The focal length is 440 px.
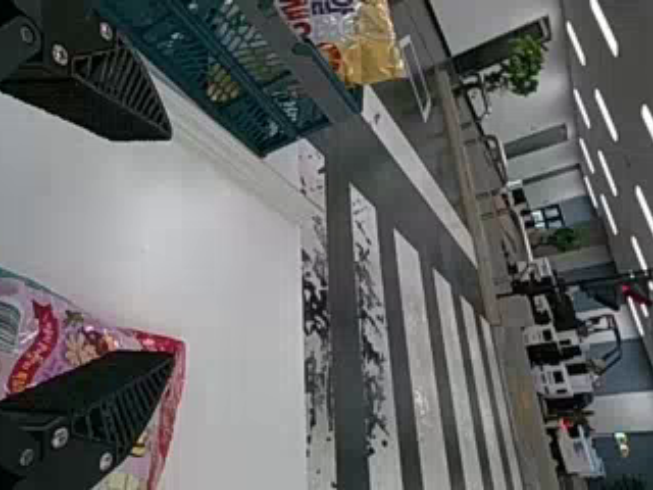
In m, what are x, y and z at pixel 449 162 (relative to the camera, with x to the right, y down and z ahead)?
(1.851, -1.243, 6.644)

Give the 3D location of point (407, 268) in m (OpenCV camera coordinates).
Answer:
(0.639, 0.187, 3.528)

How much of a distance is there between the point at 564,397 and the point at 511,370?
2.680 meters

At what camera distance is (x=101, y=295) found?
356 mm

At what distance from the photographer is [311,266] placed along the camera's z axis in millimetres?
2200

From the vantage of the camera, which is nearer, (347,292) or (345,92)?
(345,92)

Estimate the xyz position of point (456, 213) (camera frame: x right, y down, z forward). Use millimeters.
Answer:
(1751, -429, 5993)

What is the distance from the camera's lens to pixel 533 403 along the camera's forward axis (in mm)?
6743

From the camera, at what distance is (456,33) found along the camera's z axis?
9.298m

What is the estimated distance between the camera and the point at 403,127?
15.407ft

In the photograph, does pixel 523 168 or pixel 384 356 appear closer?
pixel 384 356

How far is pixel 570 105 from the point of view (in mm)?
9864

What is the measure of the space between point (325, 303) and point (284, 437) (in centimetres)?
172.5

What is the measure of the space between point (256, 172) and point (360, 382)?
1975mm

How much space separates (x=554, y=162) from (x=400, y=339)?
31.016 ft

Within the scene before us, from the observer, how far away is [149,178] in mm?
433

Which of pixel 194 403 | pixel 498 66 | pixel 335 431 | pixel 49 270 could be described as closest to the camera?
pixel 49 270

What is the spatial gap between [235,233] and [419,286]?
331.7 centimetres

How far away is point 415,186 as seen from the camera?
4.434m

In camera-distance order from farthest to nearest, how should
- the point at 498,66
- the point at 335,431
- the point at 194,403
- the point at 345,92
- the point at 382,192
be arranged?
the point at 498,66 → the point at 382,192 → the point at 335,431 → the point at 345,92 → the point at 194,403

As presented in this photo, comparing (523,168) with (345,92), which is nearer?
(345,92)

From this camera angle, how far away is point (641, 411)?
35.964 feet

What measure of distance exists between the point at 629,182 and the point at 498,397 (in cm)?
496.6
